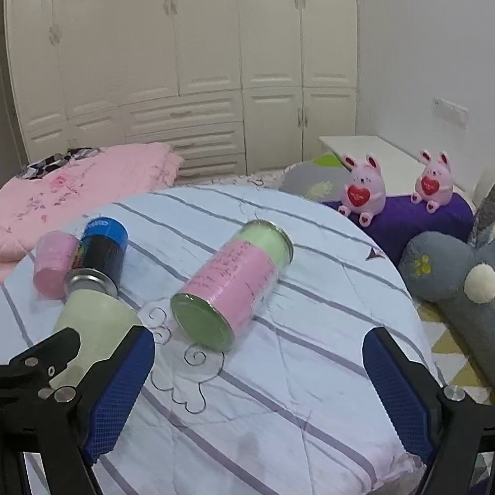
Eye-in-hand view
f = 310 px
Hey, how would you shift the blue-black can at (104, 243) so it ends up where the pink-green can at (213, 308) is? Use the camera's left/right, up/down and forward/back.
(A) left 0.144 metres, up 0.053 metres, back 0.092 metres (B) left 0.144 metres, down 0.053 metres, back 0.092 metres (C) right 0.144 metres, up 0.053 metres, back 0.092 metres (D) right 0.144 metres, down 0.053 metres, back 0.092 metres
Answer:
D
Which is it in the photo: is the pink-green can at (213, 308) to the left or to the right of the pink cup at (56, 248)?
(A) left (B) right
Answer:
B
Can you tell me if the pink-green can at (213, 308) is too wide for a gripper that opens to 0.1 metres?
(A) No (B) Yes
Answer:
A
